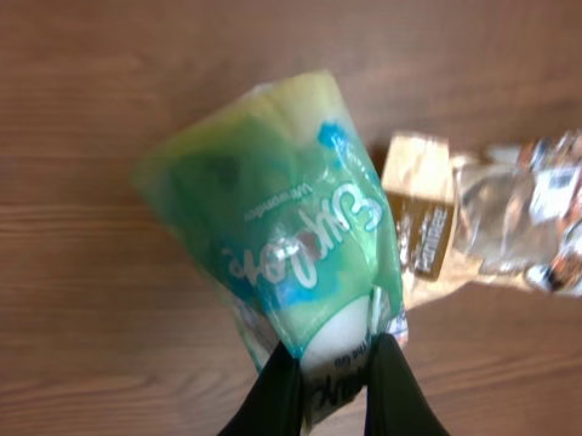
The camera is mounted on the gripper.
Operator: Estimate the distance from the camera to point (23, 205).
Robot: Roughly 341 millimeters.
Operator: Estimate the distance from the camera to point (417, 355).
Robot: Roughly 386 millimeters.
Operator: Estimate the distance from the camera to point (138, 367).
Robot: Roughly 373 millimeters.
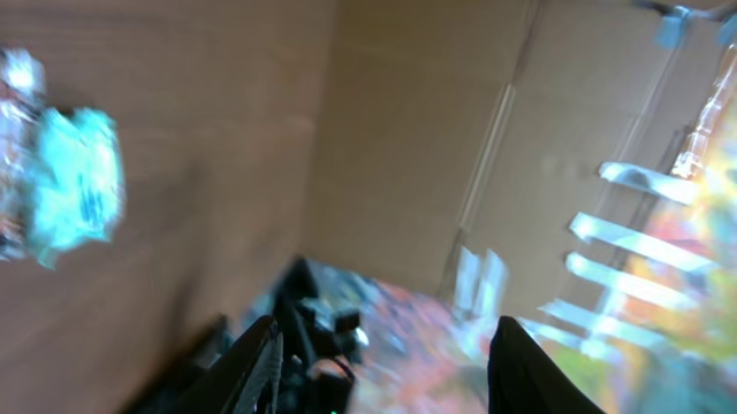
Operator: Estimate the distance from the camera to point (646, 185).
Robot: Roughly 938 millimeters.
Operator: Estimate the distance from the camera to point (324, 127).
Robot: Roughly 969 millimeters.
Operator: Estimate the distance from the camera to point (446, 100).
Robot: Roughly 917 millimeters.
